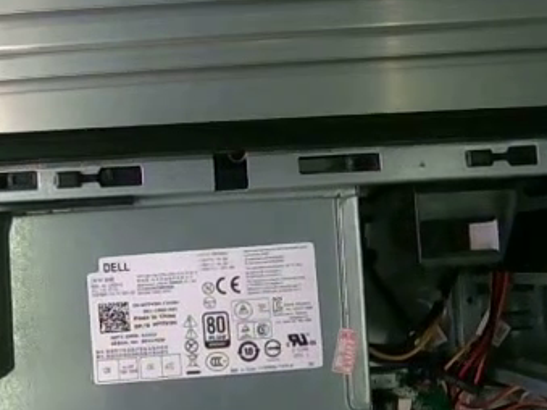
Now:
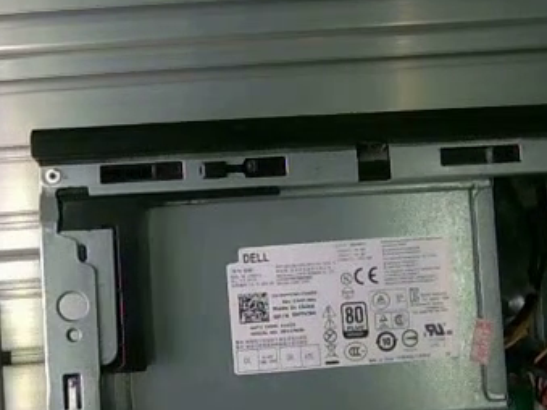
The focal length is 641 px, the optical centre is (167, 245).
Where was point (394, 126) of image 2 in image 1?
[253, 135]
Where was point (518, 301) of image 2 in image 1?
[426, 307]
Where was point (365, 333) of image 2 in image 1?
[227, 343]
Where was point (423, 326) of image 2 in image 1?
[286, 336]
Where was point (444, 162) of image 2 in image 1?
[303, 171]
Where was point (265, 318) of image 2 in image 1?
[126, 328]
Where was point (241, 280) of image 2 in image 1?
[101, 289]
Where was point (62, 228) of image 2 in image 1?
out of view
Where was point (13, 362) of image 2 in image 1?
out of view
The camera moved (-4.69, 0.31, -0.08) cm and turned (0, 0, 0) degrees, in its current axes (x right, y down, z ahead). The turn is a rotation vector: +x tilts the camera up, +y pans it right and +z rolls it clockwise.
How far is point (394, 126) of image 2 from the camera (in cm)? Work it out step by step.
In image 1: (253, 135)
Lens distortion: small
Without the rotation = (253, 135) rotated by (0, 0, 0) degrees = (253, 135)
Shift in x = 253 - 394 = -141 px
Pixels from centre = 253 - 167 = 86 px
Depth = (focal length * move right - pixels from centre * move ahead) / shift = (641 * (-4.69) - 86 * (-0.08)) / (-141) = (-3006.29 - (-6.88)) / (-141) = -2999.41 / (-141) = 21.3 cm
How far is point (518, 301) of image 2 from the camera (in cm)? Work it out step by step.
In image 1: (426, 307)
Lens distortion: small
Without the rotation = (426, 307) rotated by (0, 0, 0) degrees = (426, 307)
Shift in x = 426 - 518 = -92 px
Pixels from centre = 426 - 167 = 259 px
Depth = (focal length * move right - pixels from centre * move ahead) / shift = (641 * (-4.69) - 259 * (-0.08)) / (-92) = (-3006.29 - (-20.72)) / (-92) = -2985.57 / (-92) = 32.5 cm
